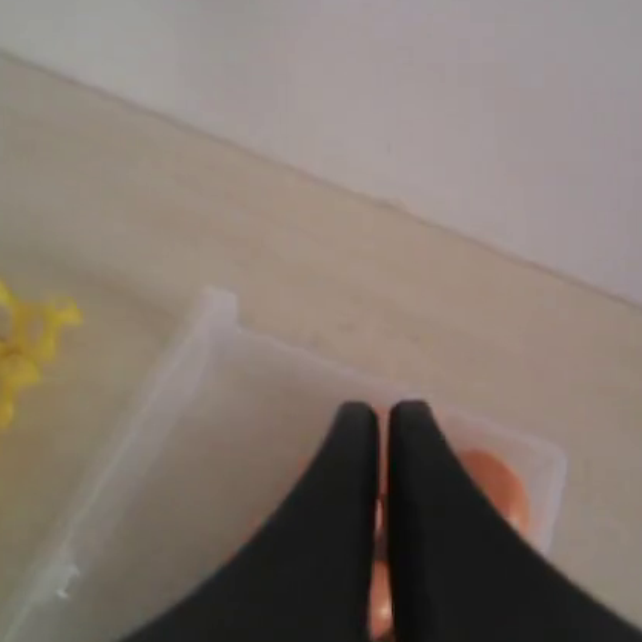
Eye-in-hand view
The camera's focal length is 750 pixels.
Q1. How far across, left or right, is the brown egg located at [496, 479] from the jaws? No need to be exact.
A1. Right 63 millimeters

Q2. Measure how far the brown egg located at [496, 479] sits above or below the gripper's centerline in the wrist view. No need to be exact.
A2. Down 206 millimeters

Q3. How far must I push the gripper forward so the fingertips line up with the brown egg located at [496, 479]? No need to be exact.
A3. 266 millimeters

